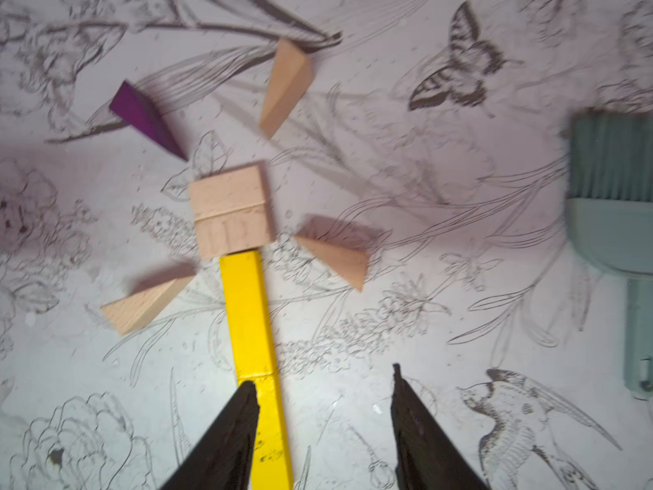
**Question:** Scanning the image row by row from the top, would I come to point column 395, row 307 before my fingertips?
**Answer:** yes

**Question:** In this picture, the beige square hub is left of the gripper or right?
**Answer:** left

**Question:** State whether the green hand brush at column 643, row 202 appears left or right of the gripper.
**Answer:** right

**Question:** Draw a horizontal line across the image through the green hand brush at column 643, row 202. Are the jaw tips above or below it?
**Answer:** below

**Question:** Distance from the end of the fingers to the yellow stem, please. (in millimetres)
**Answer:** around 134 mm

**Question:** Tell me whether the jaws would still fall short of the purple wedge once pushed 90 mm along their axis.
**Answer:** yes

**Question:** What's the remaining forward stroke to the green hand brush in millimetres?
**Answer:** around 132 mm

